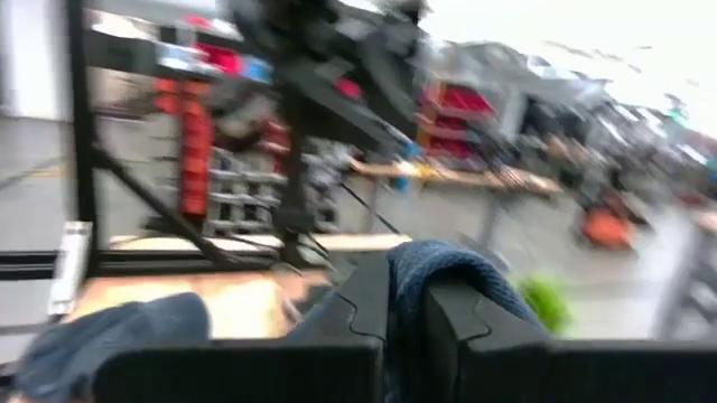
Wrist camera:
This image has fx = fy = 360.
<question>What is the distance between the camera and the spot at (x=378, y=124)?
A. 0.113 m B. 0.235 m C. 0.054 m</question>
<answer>B.</answer>
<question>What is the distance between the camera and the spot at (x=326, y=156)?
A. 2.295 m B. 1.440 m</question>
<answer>A.</answer>
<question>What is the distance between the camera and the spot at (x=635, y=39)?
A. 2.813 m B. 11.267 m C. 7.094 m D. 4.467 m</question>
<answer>D.</answer>
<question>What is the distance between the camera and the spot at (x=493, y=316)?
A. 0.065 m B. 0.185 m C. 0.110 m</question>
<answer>A.</answer>
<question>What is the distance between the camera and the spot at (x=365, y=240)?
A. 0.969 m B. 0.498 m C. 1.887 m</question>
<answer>A.</answer>
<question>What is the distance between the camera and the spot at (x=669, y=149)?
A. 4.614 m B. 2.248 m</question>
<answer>A.</answer>
